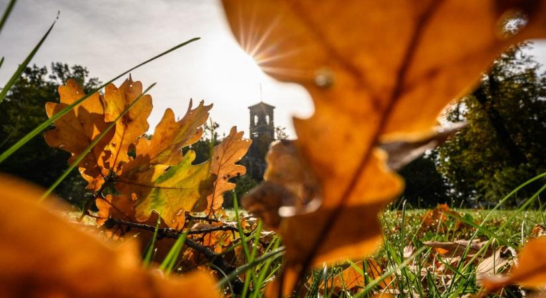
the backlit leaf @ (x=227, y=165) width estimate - 1.7in
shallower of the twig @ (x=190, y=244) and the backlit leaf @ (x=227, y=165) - the twig
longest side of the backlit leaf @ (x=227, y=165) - 4.2in
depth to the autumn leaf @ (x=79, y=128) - 19.1in
